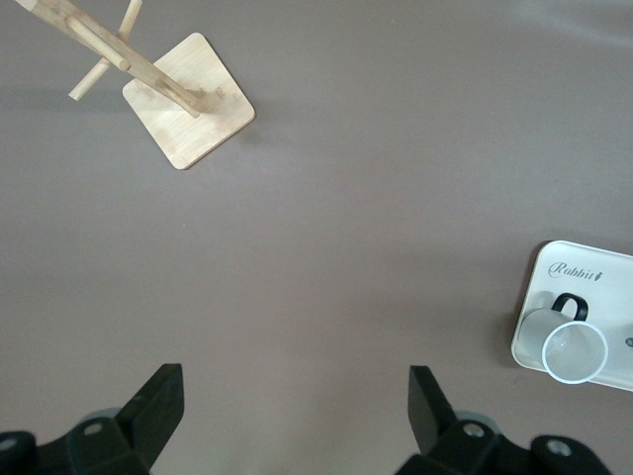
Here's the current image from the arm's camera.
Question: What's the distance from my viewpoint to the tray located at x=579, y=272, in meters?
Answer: 0.629m

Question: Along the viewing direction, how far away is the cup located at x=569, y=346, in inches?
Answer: 24.4in

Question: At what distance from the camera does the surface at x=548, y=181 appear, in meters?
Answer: 0.618m

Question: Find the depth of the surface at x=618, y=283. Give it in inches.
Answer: 24.8in

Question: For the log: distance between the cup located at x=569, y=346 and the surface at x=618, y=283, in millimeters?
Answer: 136mm

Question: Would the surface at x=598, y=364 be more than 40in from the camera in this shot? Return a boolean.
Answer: false

